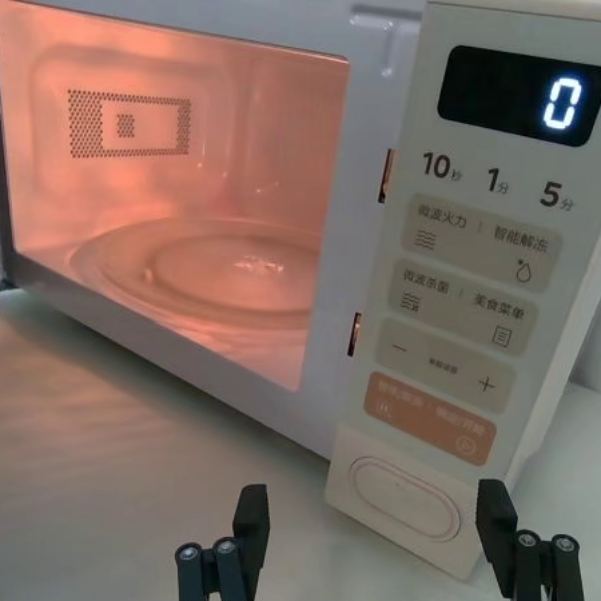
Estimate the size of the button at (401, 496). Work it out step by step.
Actual span ≈ 5.7 cm
Edges: (350, 467), (459, 528)
Span in pixels = √((459 - 350)² + (528 - 467)²) = 125 px
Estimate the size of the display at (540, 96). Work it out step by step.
Actual span ≈ 5.2 cm
Edges: (446, 77), (599, 109)
Span in pixels = √((599 - 446)² + (109 - 77)²) = 156 px
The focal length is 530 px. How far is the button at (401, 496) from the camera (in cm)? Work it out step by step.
Depth = focal length · actual span / span in pixels = 530 · 5.7 / 125 = 24.2 cm
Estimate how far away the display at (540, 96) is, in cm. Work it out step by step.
Depth = focal length · actual span / span in pixels = 530 · 5.2 / 156 = 17.7 cm
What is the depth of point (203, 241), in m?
0.50
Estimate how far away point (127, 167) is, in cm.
48.6
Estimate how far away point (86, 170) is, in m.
0.45
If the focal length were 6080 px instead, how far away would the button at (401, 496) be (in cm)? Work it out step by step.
Depth = focal length · actual span / span in pixels = 6080 · 5.7 / 125 = 277.2 cm
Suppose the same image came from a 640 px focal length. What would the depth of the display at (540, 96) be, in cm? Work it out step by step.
Depth = focal length · actual span / span in pixels = 640 · 5.2 / 156 = 21.3 cm
